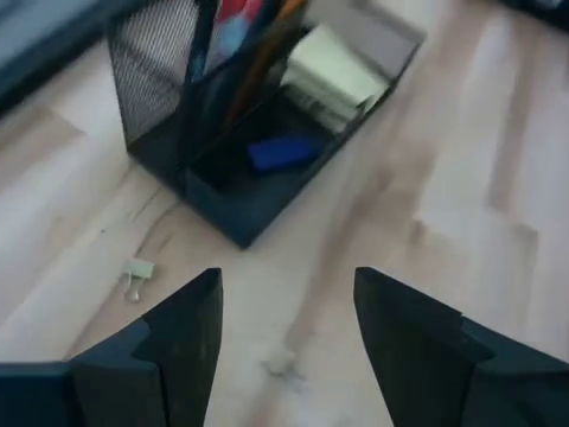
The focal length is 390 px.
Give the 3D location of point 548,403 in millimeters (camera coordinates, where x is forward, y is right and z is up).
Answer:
(46, 31, -22)

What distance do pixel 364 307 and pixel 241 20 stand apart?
0.186 m

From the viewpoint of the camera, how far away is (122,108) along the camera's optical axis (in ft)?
0.716

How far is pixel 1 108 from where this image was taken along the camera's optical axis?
24.5 centimetres

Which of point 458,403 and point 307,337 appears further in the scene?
point 307,337

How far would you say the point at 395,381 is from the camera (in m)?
0.084

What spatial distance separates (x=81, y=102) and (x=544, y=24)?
49.1 cm

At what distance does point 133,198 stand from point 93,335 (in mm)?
86

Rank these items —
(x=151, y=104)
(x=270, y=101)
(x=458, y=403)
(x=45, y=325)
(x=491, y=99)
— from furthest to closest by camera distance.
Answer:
(x=491, y=99) > (x=270, y=101) > (x=151, y=104) > (x=45, y=325) > (x=458, y=403)

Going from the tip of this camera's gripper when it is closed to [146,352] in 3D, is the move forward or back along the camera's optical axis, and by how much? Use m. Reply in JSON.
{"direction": "back", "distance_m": 0.051}

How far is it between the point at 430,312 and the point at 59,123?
26.9cm

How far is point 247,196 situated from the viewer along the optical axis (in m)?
0.252

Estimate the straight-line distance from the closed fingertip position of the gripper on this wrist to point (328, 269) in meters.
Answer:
0.137

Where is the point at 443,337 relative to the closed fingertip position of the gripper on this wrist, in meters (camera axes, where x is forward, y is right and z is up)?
(-0.042, 0.026, -0.001)

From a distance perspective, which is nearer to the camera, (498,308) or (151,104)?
(151,104)

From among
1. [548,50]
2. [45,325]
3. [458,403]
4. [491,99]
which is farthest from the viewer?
[548,50]

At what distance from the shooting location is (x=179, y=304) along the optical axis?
0.079 metres

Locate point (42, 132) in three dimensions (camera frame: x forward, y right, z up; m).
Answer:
(0.249, -0.165, 0.055)

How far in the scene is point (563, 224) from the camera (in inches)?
12.07

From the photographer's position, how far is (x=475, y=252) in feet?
0.905

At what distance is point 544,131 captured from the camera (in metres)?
0.359

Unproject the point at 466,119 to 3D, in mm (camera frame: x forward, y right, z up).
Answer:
(354, 161, 84)

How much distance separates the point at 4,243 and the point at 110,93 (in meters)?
0.133

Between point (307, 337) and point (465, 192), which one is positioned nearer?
point (307, 337)

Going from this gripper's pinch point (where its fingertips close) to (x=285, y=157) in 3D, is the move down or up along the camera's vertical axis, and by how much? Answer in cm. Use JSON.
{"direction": "up", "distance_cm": 5.9}

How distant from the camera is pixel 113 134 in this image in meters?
0.261

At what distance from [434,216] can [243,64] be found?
0.557ft
